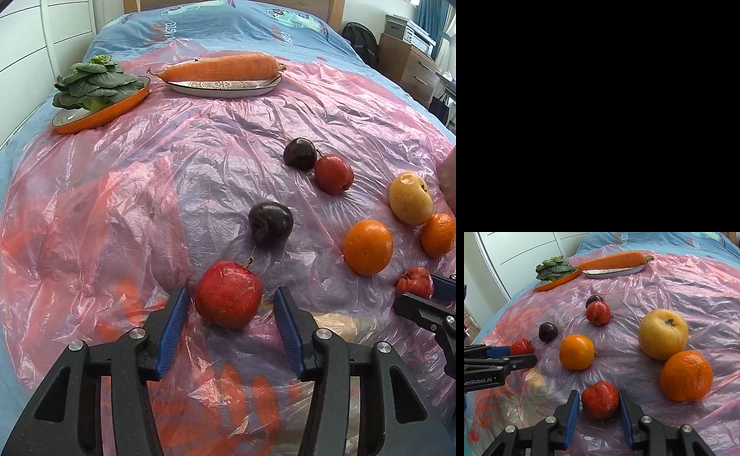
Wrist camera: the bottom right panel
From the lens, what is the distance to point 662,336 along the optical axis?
0.360 feet

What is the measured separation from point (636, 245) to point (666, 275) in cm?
69.2

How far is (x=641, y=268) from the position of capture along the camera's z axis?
0.980 ft

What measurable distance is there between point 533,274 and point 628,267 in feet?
3.172

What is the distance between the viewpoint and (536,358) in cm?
16.7

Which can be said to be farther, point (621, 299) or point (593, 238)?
point (593, 238)

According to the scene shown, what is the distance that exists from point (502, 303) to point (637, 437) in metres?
1.164

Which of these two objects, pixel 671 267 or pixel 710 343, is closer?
pixel 710 343

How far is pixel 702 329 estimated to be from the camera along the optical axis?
0.420 feet

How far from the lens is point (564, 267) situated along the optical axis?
1.279 feet

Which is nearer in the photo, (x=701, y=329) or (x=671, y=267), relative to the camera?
(x=701, y=329)

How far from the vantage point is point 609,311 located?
17.6 cm

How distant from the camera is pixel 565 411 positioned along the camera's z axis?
3.23 inches

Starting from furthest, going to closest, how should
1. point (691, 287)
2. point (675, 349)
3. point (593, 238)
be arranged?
point (593, 238), point (691, 287), point (675, 349)

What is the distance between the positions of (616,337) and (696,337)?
0.092m

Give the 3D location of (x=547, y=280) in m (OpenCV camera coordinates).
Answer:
(-0.176, -0.214, 0.394)

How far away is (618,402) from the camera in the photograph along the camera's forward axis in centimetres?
9.8

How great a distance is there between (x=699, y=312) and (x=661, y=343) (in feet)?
0.309

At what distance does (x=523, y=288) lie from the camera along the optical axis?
898 mm

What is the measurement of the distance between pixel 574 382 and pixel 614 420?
0.182 ft

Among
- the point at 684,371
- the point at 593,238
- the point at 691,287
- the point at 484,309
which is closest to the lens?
the point at 684,371

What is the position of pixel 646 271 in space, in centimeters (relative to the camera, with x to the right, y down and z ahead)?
(10.3, -17.0, 27.6)

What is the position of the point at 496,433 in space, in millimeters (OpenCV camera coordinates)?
(-126, 103, 101)
